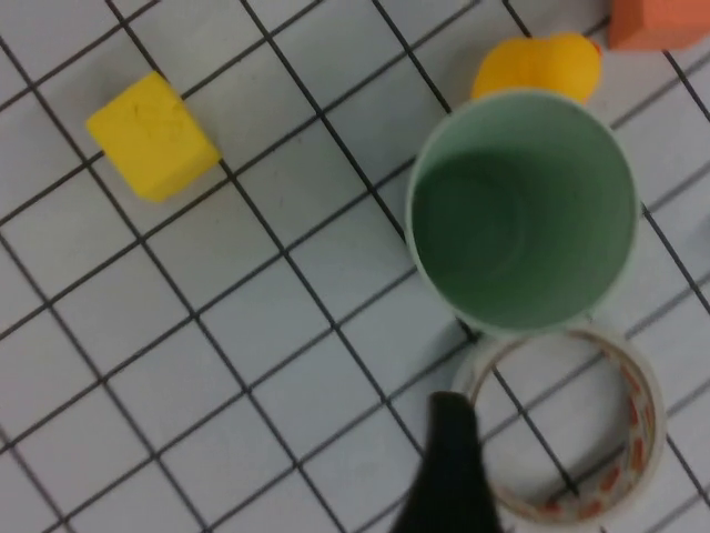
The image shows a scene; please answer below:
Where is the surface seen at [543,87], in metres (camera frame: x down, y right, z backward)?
(-0.076, 0.076, -0.278)

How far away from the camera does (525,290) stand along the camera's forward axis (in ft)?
0.884

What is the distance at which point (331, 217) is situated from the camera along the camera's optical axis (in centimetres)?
31.7

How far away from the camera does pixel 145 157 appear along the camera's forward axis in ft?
0.926

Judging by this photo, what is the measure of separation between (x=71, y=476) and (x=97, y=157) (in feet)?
0.483

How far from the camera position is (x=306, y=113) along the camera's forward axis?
1.042ft

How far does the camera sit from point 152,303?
31.5cm

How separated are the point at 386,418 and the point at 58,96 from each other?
214mm

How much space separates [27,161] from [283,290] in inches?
5.20

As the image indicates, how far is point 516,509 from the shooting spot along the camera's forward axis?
301 millimetres

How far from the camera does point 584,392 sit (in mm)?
312

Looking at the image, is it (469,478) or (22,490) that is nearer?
(469,478)

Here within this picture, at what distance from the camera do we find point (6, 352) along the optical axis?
312mm

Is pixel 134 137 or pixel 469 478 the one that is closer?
pixel 469 478

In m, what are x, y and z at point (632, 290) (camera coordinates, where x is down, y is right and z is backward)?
(0.008, 0.126, -0.313)

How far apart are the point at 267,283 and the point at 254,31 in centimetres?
11.9
